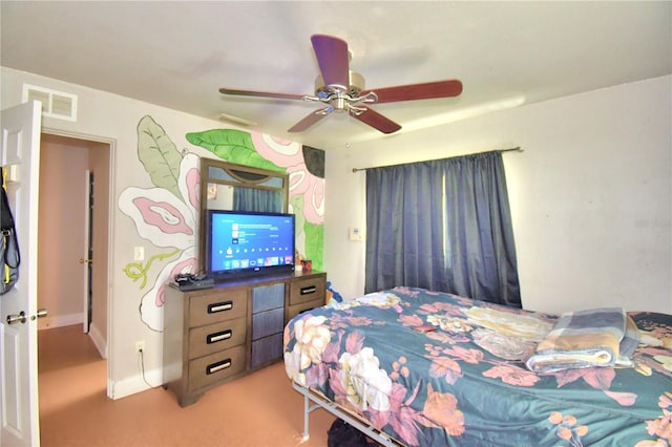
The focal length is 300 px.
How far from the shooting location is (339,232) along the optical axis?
391 cm

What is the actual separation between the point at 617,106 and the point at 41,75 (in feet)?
13.3

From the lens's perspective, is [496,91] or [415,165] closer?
[496,91]

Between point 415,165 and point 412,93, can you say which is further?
point 415,165

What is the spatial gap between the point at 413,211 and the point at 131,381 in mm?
2944

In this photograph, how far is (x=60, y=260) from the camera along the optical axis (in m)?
3.94

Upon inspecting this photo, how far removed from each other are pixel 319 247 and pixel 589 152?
2901mm

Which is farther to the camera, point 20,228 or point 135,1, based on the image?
point 20,228

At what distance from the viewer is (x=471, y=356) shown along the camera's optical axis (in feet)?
4.80

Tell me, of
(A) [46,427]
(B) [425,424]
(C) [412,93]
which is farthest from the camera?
(A) [46,427]

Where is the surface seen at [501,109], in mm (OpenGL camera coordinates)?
(1430, 985, -2613)

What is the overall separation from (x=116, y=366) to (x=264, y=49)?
2.67m

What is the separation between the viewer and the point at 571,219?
2.32 m

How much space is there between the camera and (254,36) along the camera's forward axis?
162cm

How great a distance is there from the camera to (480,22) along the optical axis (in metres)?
1.50

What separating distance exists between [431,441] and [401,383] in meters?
0.24

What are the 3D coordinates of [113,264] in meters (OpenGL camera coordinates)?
(-1.81, -0.34, -2.47)

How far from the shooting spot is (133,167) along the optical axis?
2537 mm

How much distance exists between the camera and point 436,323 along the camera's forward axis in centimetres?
193

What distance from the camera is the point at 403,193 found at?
3.18m

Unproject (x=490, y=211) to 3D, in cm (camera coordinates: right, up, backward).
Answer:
(135, 11, -263)

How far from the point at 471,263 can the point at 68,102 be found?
11.3 feet

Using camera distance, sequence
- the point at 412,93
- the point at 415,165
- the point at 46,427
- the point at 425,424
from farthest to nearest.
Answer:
the point at 415,165 > the point at 46,427 > the point at 412,93 > the point at 425,424
